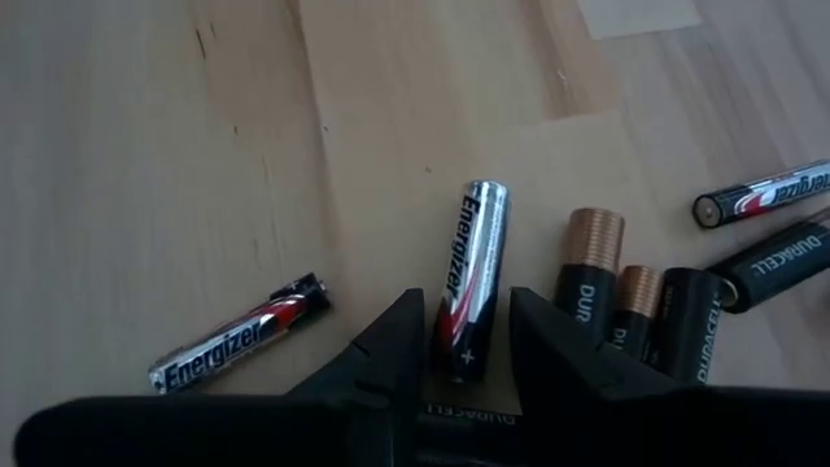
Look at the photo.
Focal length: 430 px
[request] How far forward until the jaws are level with the slim battery near [745, 200]?
[reply] 1.7 centimetres
[request] Left/right offset of the slim battery near [745, 200] with respect to the end effector?
[reply] Right by 8.0 centimetres
[request] In the gripper's own frame, what's the up/down move from the current aim to the silvery-black battery near [471, 287]?
[reply] Up by 0.9 centimetres
[request] How far must I translate sideways so my jaws align with the silvery-black battery near [471, 287]?
[reply] Right by 0.2 centimetres
[request] In the gripper's camera frame: up or down to point at the slim battery near [745, 200]?
[reply] Up
